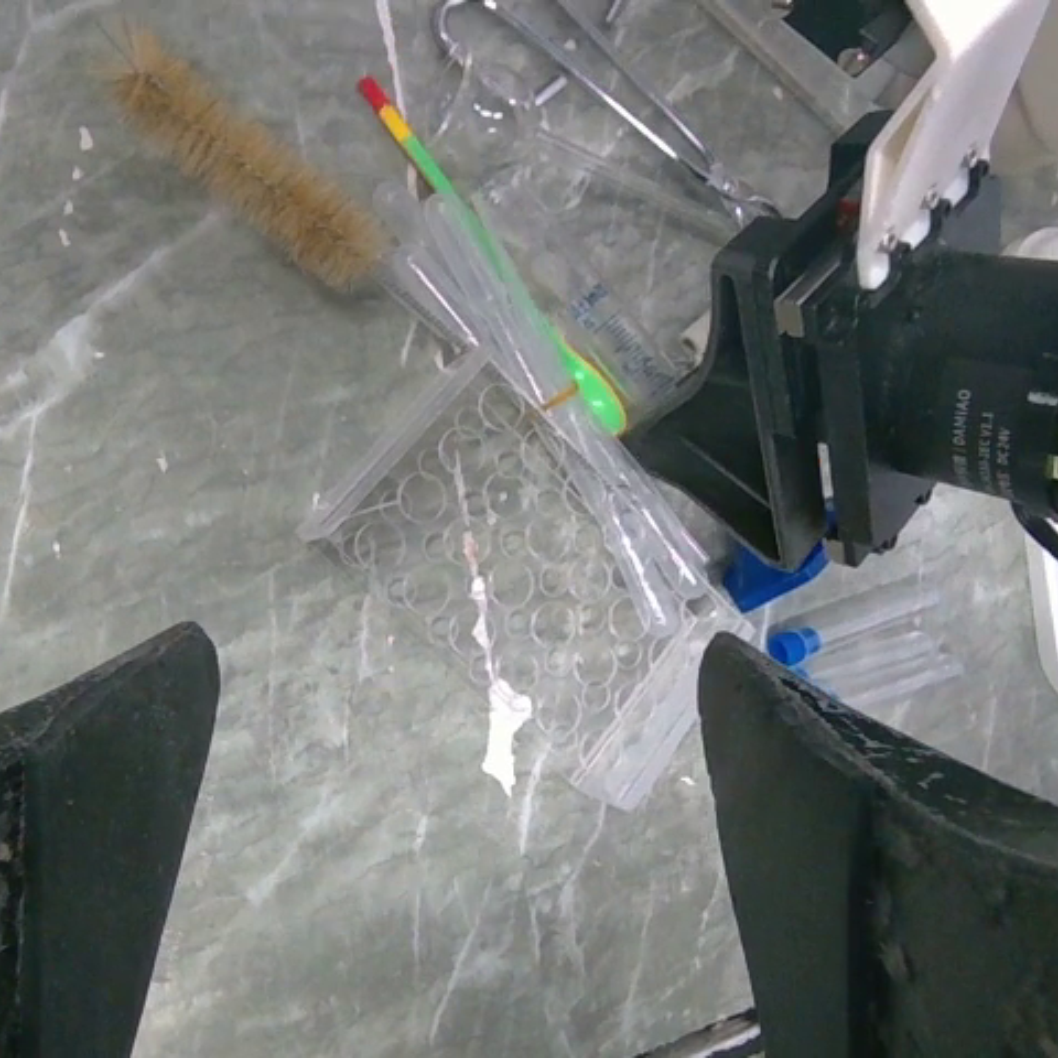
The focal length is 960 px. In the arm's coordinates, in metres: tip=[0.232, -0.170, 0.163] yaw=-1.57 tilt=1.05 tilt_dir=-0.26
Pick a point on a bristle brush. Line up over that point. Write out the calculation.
Bristle brush: at (225, 153)
Where the gripper would land: (266, 639)
Error right in the picture: about -0.019 m
Error up in the picture: about 0.149 m
Picture right, in the arm's axes = (cos(yaw), sin(yaw)) = (cos(-1.57), sin(-1.57)) = (0.001, -1.000)
Picture up, in the arm's axes = (-sin(yaw), cos(yaw)) = (1.000, 0.001)
Move = error right * picture right + error up * picture up = -0.019 * (0.001, -1.000) + 0.149 * (1.000, 0.001) = (0.149, 0.019) m
Target = tip + move = (0.232, -0.170) + (0.149, 0.019) = (0.381, -0.151) m
Length of the move = sqrt(0.149^2 + 0.019^2) = 0.150 m
Lined up before moving (within 0.02 m)? 0.150 >= 0.02, so no
